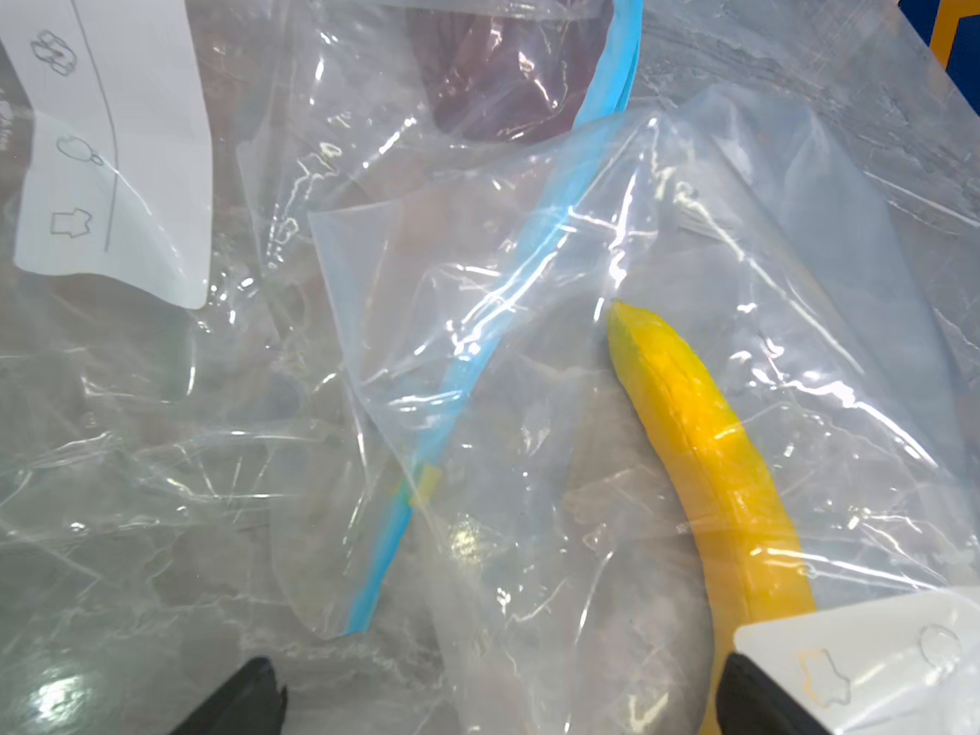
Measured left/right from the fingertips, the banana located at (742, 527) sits 87 millimetres to the right.
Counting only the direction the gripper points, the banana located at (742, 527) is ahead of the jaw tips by 76 millimetres.
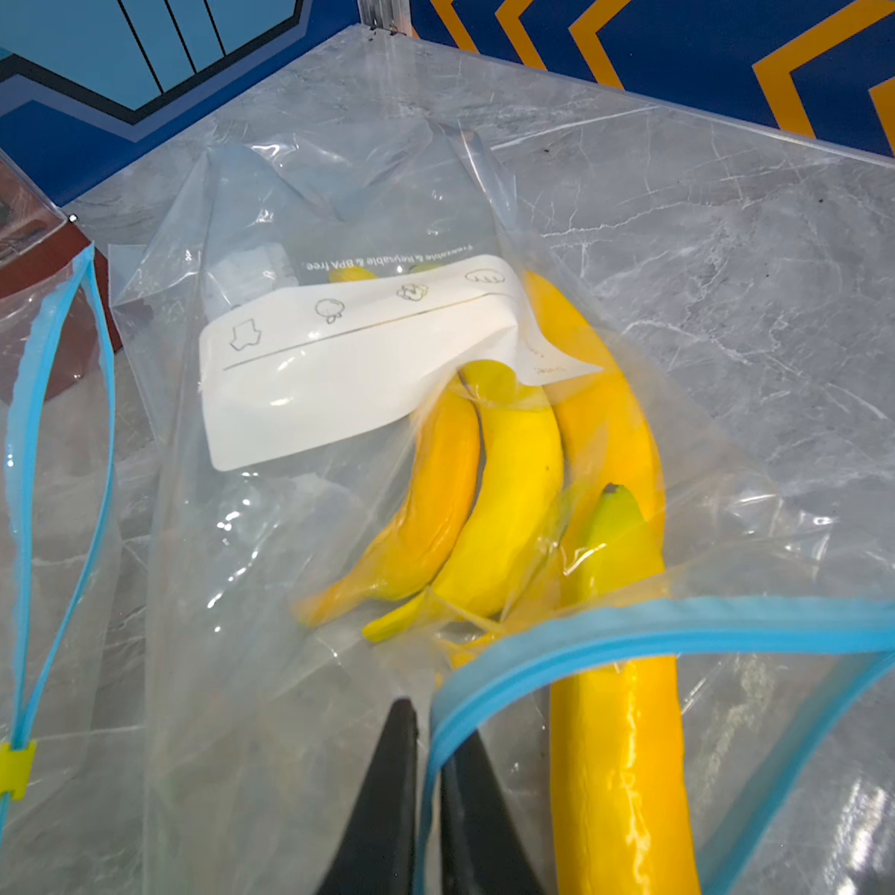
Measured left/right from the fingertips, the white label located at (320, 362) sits 45 millimetres to the left.
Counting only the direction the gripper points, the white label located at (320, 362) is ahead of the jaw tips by 129 millimetres.
